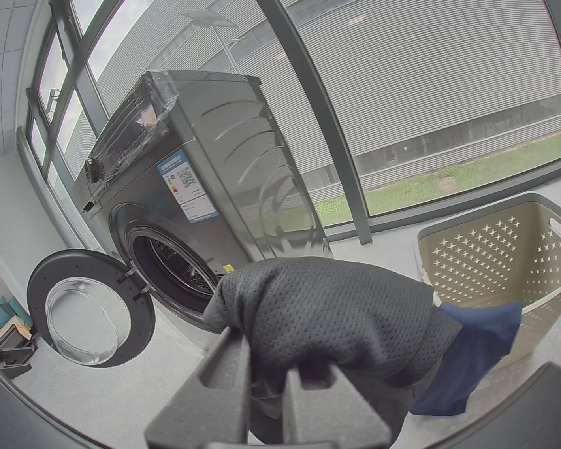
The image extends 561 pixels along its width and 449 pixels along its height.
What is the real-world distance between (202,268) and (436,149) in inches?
41.68

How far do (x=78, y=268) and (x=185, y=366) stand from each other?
0.610 metres

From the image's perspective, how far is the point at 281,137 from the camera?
1.810 feet

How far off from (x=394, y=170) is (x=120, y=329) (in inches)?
50.82

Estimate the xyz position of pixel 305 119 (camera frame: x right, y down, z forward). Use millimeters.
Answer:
(118, -467, 847)

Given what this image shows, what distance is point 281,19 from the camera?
1.778 ft

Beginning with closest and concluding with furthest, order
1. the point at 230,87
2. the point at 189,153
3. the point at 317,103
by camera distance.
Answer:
the point at 189,153 < the point at 230,87 < the point at 317,103

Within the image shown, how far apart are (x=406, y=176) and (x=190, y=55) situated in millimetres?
1266

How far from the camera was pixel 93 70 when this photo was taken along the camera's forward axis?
37.39 inches

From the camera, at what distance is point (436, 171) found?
0.841 m

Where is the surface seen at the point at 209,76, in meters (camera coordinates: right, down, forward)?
(-0.126, -0.270, 0.304)

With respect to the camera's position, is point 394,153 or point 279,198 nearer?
point 279,198

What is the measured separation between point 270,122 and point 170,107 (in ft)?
1.097

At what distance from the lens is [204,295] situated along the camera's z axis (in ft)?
2.019

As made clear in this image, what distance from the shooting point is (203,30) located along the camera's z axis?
69.8cm

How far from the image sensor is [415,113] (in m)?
0.731

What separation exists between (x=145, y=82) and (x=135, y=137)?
0.276 ft

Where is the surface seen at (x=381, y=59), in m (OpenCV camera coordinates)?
(0.435, -0.660, 0.640)

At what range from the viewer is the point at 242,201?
0.333 m

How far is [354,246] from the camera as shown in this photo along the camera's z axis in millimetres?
1018

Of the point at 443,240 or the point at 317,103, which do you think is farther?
the point at 317,103

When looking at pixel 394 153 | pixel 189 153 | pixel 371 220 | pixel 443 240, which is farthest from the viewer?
pixel 371 220

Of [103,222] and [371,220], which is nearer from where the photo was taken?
[103,222]
